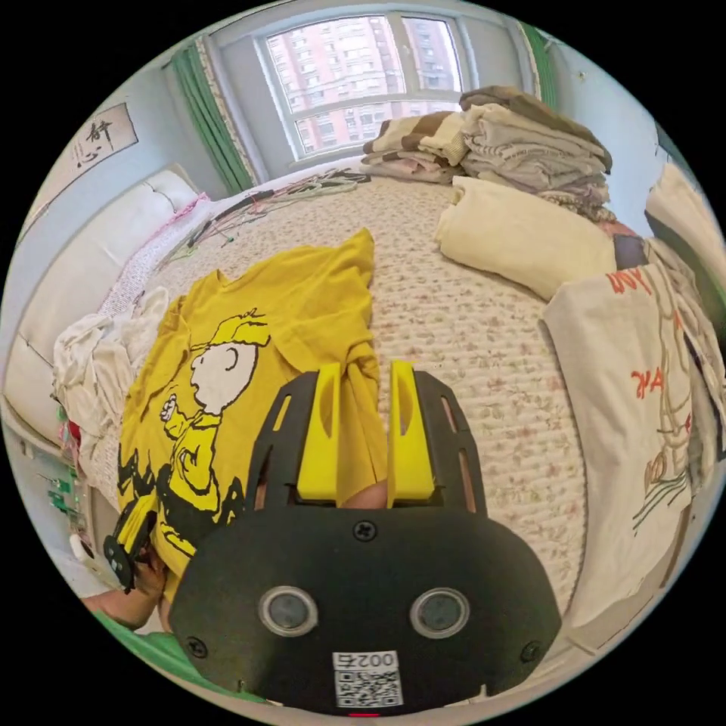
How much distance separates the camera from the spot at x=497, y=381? I'd estimate 18.5 cm.
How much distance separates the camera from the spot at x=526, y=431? I'd estimate 15.6 cm.
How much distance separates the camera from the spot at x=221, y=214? I'd estimate 85.2 cm.
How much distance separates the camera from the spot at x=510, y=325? I'd estimate 20.9 cm.
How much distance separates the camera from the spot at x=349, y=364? I'd estimate 21.0 cm.
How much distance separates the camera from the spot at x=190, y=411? I'd estimate 24.8 cm.
